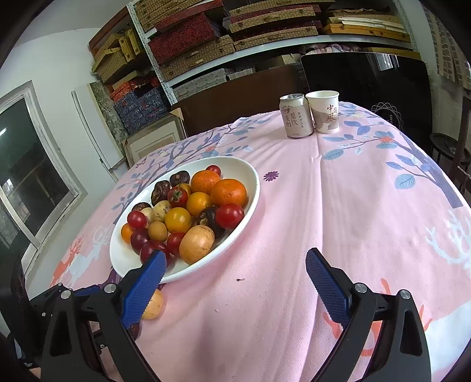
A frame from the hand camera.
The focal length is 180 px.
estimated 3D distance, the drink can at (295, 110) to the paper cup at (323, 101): 6.2 cm
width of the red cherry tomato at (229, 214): 2.7 cm
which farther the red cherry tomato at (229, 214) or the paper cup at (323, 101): The paper cup
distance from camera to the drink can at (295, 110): 31.9 cm
